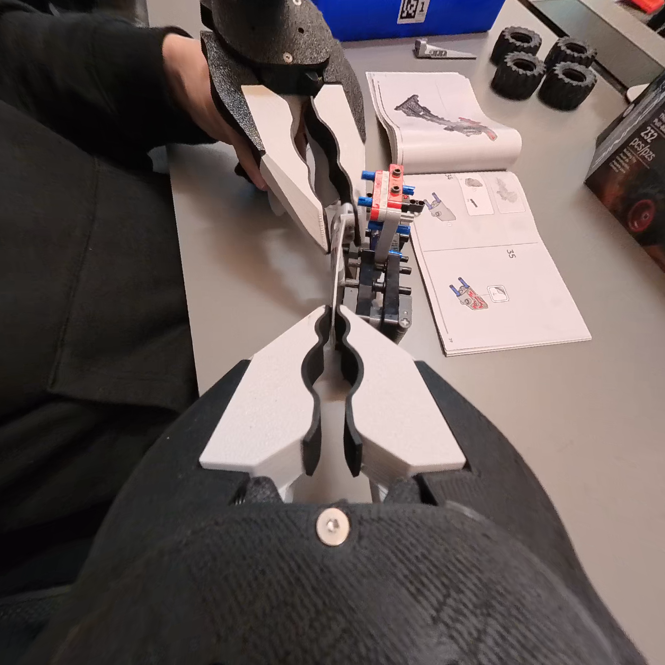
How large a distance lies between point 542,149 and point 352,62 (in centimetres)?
26.5

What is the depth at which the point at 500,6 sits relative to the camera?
391mm

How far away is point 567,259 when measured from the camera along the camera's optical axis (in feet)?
0.857

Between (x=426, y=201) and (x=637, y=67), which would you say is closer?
(x=426, y=201)

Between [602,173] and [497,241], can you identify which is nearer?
[497,241]

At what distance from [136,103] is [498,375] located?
0.365 meters

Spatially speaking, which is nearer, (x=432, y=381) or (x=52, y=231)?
(x=432, y=381)

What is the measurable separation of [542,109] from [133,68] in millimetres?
446

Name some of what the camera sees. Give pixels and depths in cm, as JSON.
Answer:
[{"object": "open instruction booklet", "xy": [496, 287], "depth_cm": 24.4}, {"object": "dark box", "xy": [633, 169], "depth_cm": 26.2}, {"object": "Lego build", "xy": [387, 194], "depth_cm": 15.7}]

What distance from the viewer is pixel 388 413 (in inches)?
2.98

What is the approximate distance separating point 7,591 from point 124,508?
299 mm

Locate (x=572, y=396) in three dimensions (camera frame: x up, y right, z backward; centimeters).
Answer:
(-4.8, 18.1, -21.1)

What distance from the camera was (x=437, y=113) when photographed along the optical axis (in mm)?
329

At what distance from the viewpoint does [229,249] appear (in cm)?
24.6

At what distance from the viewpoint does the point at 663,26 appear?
4.865ft

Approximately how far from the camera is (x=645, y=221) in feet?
0.867

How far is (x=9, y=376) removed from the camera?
0.531 feet

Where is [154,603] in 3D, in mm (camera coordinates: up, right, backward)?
(-40, -26, -41)
